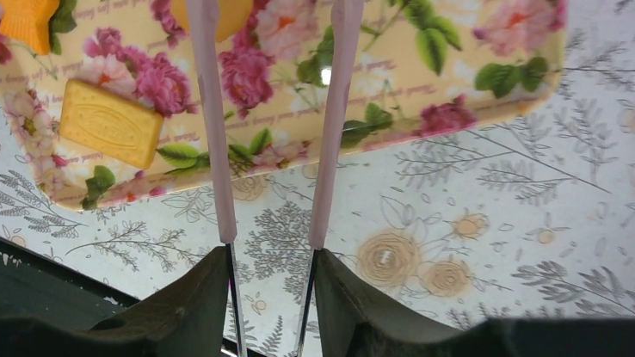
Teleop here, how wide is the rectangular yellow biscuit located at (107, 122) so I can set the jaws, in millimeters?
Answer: Approximately 34 mm.
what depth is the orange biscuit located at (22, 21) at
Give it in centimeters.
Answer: Somewhere near 19.3 cm.
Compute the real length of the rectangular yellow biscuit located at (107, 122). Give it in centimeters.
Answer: Somewhere around 5.7 cm.
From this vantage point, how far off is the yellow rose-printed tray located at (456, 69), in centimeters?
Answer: 19.9 cm, roughly.
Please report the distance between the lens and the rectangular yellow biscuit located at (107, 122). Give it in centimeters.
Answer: 21.2 cm from the camera.
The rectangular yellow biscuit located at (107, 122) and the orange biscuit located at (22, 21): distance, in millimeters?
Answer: Roughly 64 mm.
